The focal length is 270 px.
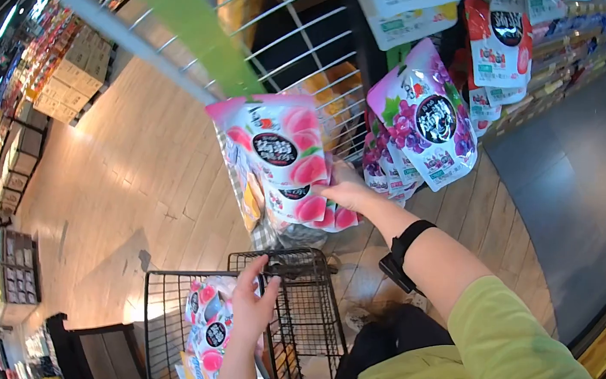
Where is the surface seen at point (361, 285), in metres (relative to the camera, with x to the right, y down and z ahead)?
(0.318, 0.521, 1.348)

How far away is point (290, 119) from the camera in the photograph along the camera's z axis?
0.999ft

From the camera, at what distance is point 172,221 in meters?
1.87

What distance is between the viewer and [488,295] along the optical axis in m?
0.21

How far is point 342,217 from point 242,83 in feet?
1.35

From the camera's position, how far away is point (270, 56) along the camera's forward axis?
279 millimetres

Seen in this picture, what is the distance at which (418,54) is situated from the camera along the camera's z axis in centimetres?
28.2

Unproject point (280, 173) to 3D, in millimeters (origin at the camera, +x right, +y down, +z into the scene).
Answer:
(-34, -24, 402)

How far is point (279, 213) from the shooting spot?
53.3cm

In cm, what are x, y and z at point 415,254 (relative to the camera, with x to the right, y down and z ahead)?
(14.7, 8.4, 31.5)

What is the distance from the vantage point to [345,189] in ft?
1.37

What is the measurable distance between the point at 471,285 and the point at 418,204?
1.19m

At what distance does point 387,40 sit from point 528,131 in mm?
1647

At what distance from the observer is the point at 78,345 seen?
3.597ft

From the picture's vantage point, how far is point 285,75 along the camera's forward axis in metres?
0.32
